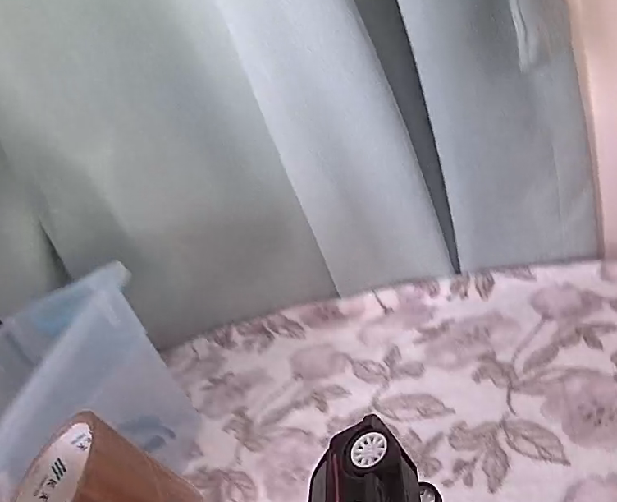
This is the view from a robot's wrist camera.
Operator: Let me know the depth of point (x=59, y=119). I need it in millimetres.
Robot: Approx. 384 mm.
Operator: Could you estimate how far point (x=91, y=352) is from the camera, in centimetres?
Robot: Approx. 32.2 cm.
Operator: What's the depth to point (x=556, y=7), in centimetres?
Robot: Approx. 26.6 cm.
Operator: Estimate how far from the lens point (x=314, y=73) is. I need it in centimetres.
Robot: Approx. 34.2 cm.
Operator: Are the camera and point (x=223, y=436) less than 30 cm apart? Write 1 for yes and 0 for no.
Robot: 0
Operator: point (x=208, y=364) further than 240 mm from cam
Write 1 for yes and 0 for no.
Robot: 1
